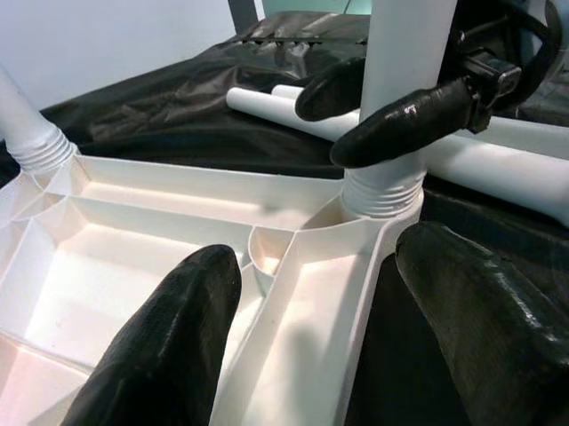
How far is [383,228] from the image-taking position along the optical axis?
0.20m

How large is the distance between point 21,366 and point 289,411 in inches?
5.88

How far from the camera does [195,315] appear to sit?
0.07 metres

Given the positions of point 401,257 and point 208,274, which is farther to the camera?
point 401,257

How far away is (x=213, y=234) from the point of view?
0.735 ft

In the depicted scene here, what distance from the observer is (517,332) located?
5.9 cm

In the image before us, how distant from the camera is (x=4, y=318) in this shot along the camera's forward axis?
21.4cm

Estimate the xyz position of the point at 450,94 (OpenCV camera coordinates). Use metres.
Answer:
(0.069, -0.050, 0.152)

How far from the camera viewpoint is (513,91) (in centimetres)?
16.2

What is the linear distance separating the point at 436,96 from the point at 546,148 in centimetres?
13.6

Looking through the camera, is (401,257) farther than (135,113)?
No

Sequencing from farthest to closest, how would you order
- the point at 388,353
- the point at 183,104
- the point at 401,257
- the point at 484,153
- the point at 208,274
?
the point at 183,104 → the point at 484,153 → the point at 388,353 → the point at 401,257 → the point at 208,274

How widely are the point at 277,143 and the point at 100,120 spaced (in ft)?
0.70

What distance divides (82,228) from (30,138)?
0.271 ft

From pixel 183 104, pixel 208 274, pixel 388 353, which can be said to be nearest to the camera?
pixel 208 274

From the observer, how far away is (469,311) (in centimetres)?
6.9

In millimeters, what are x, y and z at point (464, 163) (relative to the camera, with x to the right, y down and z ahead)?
(117, -33, 238)

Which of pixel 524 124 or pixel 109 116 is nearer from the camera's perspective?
pixel 524 124

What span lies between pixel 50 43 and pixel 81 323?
0.43 m

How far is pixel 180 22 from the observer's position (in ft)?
2.03

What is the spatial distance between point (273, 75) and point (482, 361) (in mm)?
385

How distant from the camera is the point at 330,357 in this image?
0.17 meters

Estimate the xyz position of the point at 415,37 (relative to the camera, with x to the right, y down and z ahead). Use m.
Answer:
(0.052, -0.071, 0.145)
